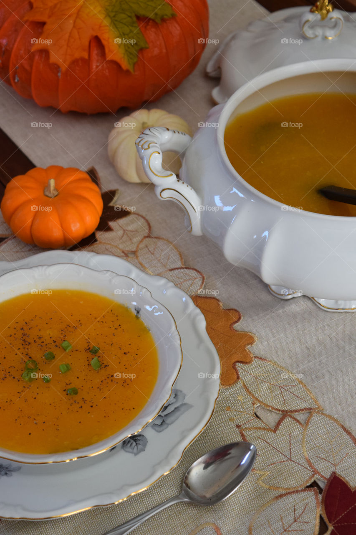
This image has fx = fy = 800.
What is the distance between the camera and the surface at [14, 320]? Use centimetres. approx. 59.1 cm
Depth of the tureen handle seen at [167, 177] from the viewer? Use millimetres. approx. 591 mm
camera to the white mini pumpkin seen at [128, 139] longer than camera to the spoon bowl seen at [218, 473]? yes
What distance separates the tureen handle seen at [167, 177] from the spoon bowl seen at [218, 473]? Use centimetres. approx. 21.4 cm
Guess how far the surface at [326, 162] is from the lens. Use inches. approx. 24.2 in
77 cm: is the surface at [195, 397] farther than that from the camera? no
